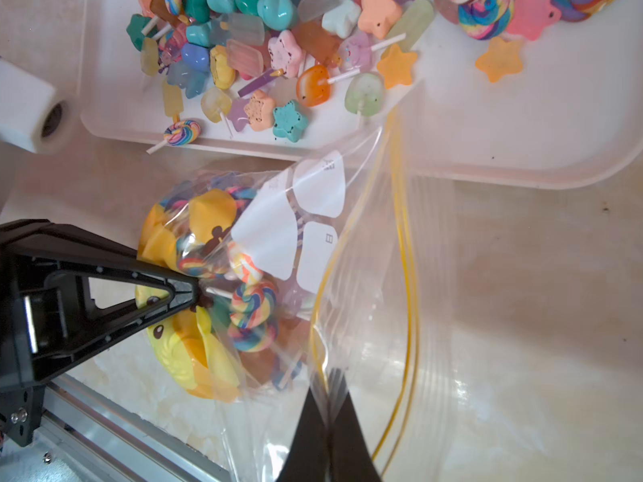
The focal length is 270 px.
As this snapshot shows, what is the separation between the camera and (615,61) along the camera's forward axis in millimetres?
124

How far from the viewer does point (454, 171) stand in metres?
0.149

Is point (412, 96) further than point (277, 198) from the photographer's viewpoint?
Yes

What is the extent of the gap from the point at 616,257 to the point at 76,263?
0.832 feet

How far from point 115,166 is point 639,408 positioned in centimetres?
37.9

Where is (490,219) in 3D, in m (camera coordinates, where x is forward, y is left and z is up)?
(0.147, -0.093, 0.011)

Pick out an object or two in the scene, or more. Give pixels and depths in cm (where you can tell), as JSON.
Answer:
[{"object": "white patches", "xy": [318, 190], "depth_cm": 12.8}, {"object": "ziploc bag", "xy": [363, 291]}]

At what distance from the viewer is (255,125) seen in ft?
0.586

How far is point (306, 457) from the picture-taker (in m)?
0.062

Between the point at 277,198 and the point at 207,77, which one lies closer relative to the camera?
the point at 277,198

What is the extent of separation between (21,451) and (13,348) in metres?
0.304

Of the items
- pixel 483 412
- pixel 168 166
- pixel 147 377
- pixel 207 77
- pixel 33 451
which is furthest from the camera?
pixel 33 451

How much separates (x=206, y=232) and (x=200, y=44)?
0.135 metres

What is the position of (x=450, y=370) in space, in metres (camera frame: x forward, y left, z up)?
(0.157, -0.075, -0.070)

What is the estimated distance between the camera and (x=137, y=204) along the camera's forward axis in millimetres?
231

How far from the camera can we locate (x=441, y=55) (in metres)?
0.147

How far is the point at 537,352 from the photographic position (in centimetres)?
14.3

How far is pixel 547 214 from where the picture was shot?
0.454 feet
